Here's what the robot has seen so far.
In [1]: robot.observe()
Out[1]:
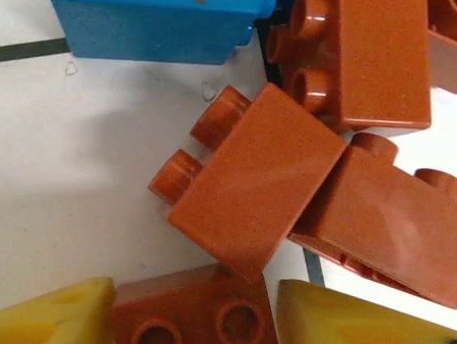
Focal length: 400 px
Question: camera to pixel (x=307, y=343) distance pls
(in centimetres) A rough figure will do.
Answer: Estimated at 7 centimetres.

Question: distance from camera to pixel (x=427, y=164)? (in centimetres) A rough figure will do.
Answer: Around 12 centimetres.

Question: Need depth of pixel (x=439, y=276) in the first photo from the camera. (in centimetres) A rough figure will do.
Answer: About 8 centimetres from the camera.

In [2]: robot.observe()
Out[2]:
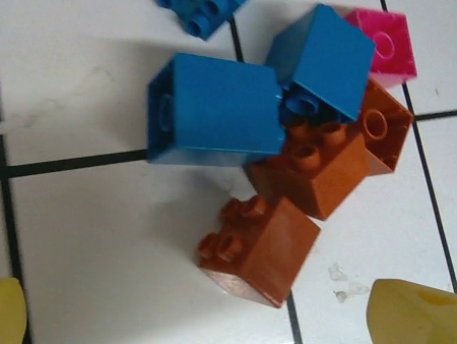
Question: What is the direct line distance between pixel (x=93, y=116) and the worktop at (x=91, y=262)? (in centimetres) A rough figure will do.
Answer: approx 5 centimetres

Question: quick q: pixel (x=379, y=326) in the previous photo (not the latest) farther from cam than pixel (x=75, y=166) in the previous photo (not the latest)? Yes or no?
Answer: No.

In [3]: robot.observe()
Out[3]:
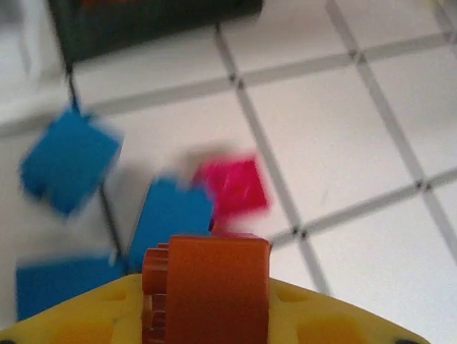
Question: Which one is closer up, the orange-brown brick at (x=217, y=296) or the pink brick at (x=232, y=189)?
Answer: The orange-brown brick is nearer the lens.

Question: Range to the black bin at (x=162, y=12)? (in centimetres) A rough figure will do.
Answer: 20 centimetres.

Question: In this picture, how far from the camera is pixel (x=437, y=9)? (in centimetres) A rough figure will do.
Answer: Pixel (x=437, y=9) sits about 34 centimetres away.

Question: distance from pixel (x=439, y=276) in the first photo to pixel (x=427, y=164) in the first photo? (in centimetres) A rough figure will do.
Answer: approx 5 centimetres

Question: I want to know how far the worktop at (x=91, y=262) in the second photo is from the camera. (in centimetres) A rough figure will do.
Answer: Around 14 centimetres.

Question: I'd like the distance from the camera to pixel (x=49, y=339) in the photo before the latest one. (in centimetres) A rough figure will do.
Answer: 13 centimetres.

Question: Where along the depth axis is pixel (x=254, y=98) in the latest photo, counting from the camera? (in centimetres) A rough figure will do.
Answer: Around 26 centimetres.

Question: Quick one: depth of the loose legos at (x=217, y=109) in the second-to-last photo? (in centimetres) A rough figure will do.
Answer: 13 centimetres.

